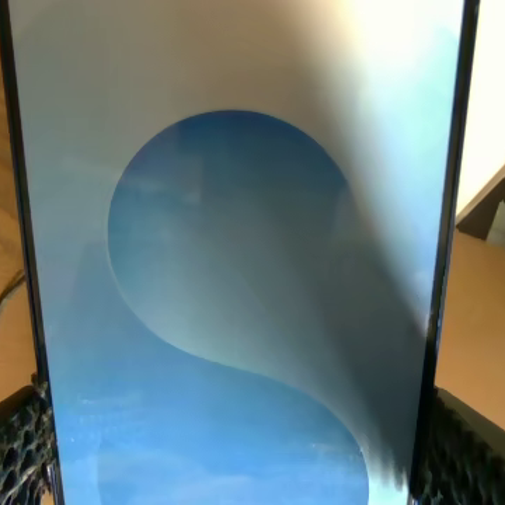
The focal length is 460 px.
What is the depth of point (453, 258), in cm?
84.2
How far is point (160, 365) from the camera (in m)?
0.087
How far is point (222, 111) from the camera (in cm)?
7.6
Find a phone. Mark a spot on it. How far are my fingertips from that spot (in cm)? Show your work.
Where the fingertips would meet: at (233, 414), depth: about 9.5 cm
Phone: at (236, 126), depth: about 7.7 cm
Ahead = object depth - fingertip depth = 7.7 - 9.5 = -1.8 cm
Right of the fingertips: about 0.1 cm
Down from the fingertips: about -5.5 cm
Distance = sqrt(ahead^2 + right^2 + down^2) = sqrt((-1.8)^2 + 0.1^2 + (-5.5)^2) = 5.8 cm
